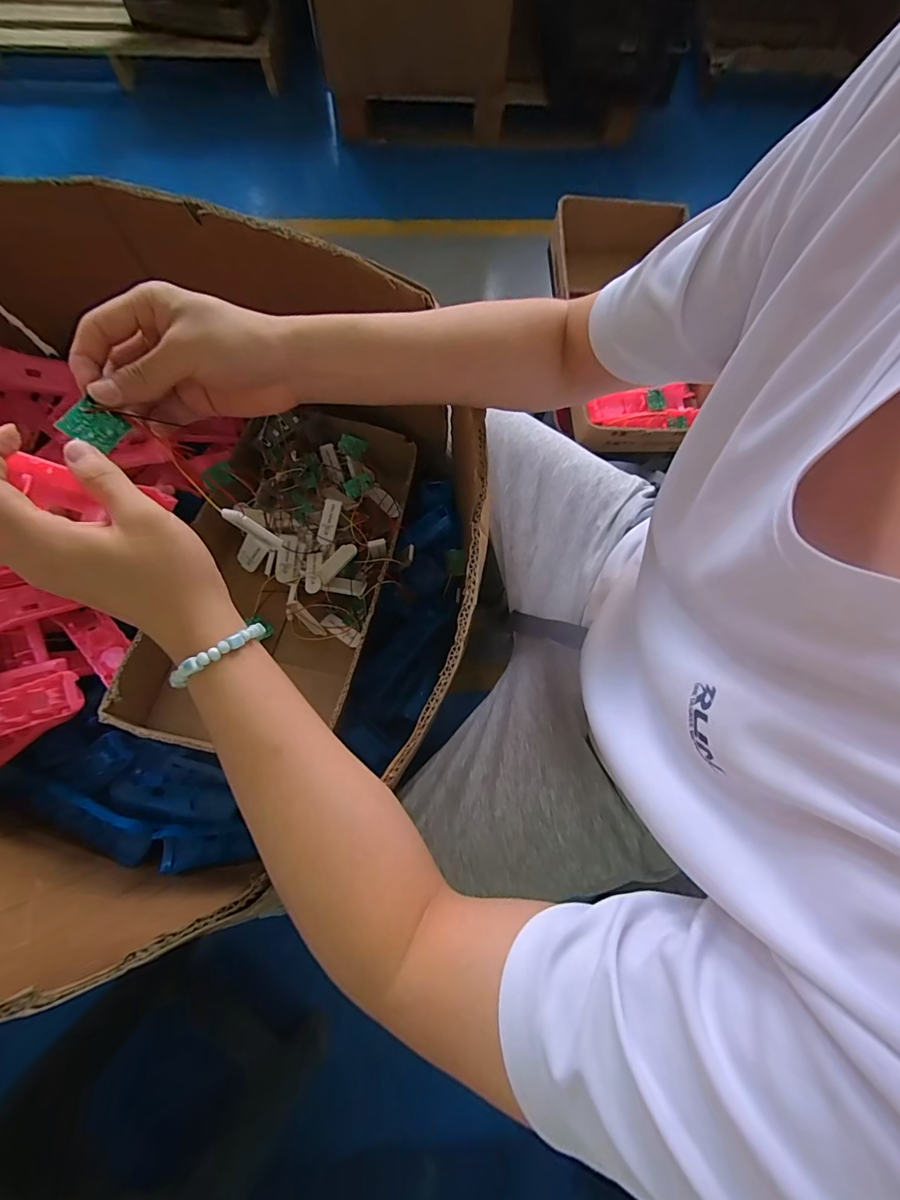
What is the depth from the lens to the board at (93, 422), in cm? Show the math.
Opposite edges: (66, 411), (122, 441)
Physical span across the view ≈ 3.7 cm
Apparent span = √((122 − 66)² + (441 − 411)²) = 64 px
Focal length ≈ 450 px
Depth = focal length × physical span / apparent span = 450 × 3.7 / 64 = 26.0 cm
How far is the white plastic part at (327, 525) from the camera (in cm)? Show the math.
Opposite edges: (334, 499), (322, 547)
Physical span across the view ≈ 6.2 cm
Apparent span = √((334 − 322)² + (547 − 499)²) = 49 px
Depth = focal length × physical span / apparent span = 450 × 6.2 / 49 = 56.9 cm
